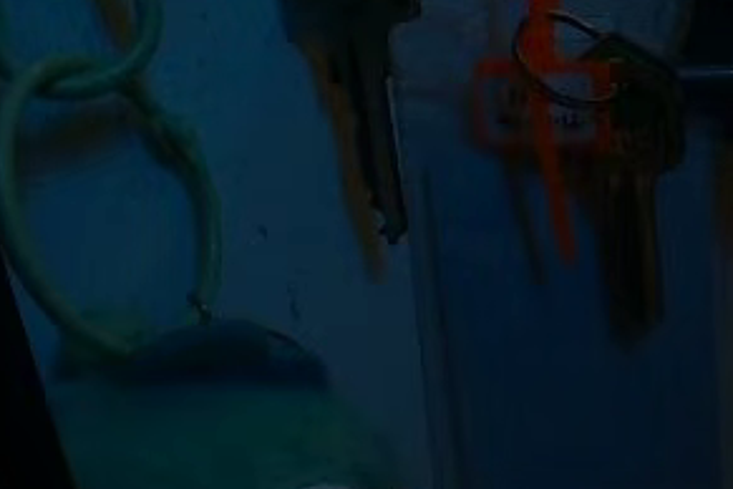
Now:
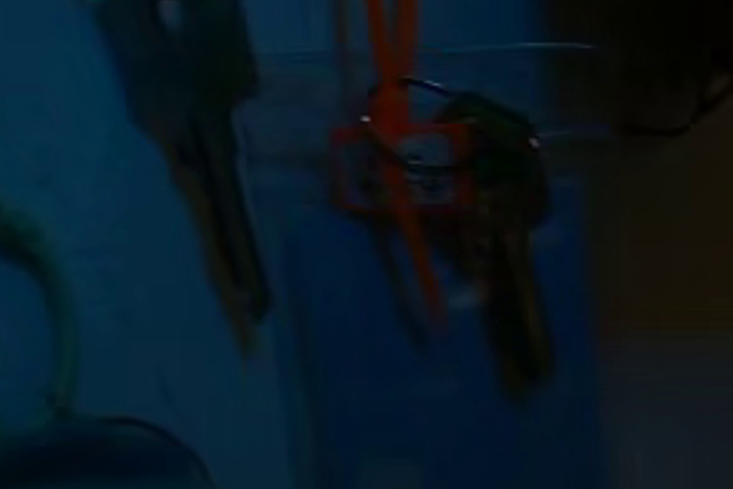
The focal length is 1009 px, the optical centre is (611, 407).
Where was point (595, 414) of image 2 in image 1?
[697, 367]
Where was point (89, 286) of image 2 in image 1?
[240, 194]
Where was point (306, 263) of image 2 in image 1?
[441, 191]
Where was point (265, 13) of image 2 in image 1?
out of view
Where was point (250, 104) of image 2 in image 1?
[404, 28]
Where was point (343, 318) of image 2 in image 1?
[472, 249]
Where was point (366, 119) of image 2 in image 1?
[511, 53]
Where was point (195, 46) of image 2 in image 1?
out of view
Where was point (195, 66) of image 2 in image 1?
out of view
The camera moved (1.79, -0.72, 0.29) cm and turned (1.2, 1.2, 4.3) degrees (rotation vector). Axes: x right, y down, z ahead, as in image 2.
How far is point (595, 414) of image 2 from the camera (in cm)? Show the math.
Same point in image 1: (697, 367)
Lens distortion: small
Without the rotation = (697, 367) rotated by (-1.2, -1.2, -4.3) degrees = (673, 383)
Disparity in x = 673 - 595 = 78 px
Pixels from centre = 673 - 611 = 62 px
Depth = (focal length * move right - pixels from centre * move ahead) / disparity = (1009 * 1.79 - 62 * 0.29) / 78 = (1806.11 - 17.98) / 78 = 1788.13 / 78 = 22.9 cm
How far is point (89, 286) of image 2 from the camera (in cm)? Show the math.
Same point in image 1: (240, 194)
Lens distortion: small
Without the rotation = (240, 194) rotated by (-1.2, -1.2, -4.3) degrees = (203, 244)
Disparity in x = 203 - 89 = 114 px
Pixels from centre = 203 - 611 = -408 px
Depth = (focal length * move right - pixels from centre * move ahead) / disparity = (1009 * 1.79 - (-408) * 0.29) / 114 = (1806.11 - (-118.32)) / 114 = 1924.43 / 114 = 16.9 cm
